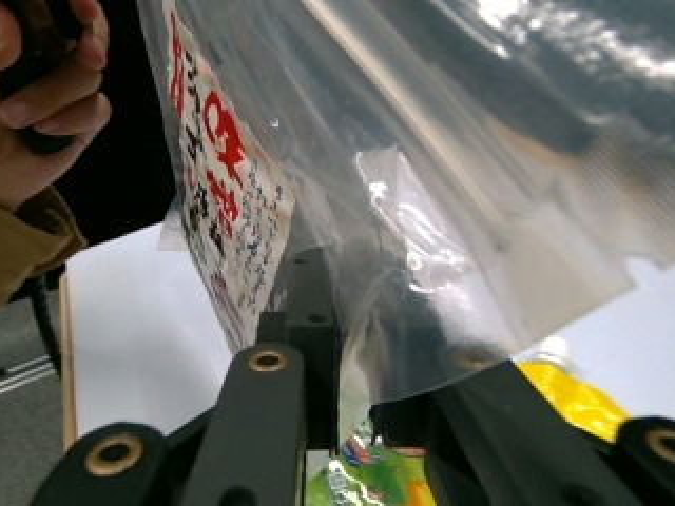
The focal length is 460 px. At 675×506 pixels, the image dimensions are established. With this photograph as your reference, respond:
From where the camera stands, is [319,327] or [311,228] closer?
[319,327]

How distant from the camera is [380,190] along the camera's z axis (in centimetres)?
7.5

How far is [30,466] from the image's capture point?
1.059 metres

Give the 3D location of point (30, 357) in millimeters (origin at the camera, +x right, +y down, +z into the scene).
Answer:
(-921, 314, 1304)

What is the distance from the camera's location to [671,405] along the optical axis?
0.292m

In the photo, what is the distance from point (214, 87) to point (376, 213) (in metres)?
0.071

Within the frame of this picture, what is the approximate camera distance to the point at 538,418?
0.061 meters

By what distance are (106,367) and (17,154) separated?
0.189 m

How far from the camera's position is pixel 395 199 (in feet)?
0.242

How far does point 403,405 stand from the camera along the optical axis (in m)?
0.078

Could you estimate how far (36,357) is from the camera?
4.314 feet

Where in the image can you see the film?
(446, 211)

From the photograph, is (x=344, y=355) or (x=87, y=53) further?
(x=87, y=53)

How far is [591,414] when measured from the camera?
0.916 feet

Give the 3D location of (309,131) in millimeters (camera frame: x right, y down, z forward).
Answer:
(-5, -23, 86)

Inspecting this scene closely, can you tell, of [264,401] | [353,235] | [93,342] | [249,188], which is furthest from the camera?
[93,342]

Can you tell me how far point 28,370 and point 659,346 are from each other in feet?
5.011

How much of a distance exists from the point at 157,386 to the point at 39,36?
0.240m
